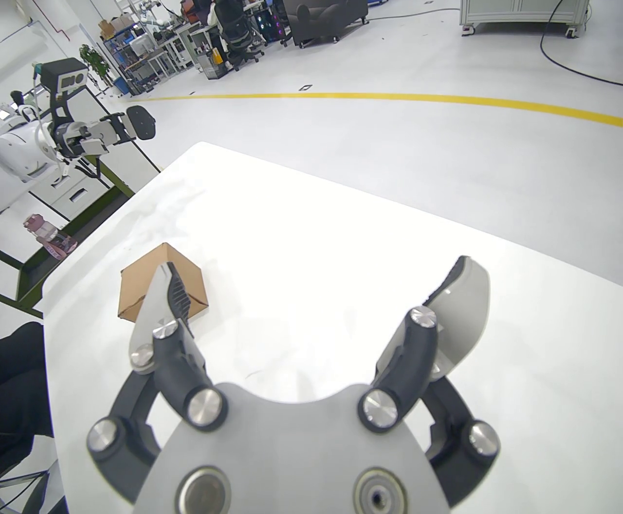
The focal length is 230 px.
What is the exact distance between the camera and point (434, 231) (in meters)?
0.293

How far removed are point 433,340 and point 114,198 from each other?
54.60 inches

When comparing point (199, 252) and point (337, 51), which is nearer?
point (199, 252)

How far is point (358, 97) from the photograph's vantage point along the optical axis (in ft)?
5.822

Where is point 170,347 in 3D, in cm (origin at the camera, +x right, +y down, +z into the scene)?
(-4.3, 3.3, 7.2)

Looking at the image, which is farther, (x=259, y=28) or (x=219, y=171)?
(x=259, y=28)

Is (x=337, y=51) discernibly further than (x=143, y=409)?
Yes

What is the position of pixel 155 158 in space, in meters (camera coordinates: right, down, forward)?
(-1.396, -0.777, 2.095)

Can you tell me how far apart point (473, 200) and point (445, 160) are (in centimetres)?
30.2

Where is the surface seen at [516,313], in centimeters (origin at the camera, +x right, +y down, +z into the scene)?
(20.5, 6.9, 21.2)

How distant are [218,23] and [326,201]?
359.6 cm

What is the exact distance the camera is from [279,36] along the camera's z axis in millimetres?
3124

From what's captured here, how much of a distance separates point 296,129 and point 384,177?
0.876 metres

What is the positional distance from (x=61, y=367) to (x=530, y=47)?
10.152 ft

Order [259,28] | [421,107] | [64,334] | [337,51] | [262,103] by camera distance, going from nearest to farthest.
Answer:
[64,334]
[421,107]
[262,103]
[337,51]
[259,28]

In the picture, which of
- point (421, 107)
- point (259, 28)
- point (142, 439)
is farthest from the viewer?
point (259, 28)

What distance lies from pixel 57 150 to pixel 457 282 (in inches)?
22.40

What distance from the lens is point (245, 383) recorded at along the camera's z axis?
0.862 ft

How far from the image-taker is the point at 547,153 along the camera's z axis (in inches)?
39.70

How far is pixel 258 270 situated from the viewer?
353 millimetres

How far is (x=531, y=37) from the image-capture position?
171.5cm

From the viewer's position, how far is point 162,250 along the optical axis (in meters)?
0.324

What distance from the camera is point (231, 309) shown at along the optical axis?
32.9 cm
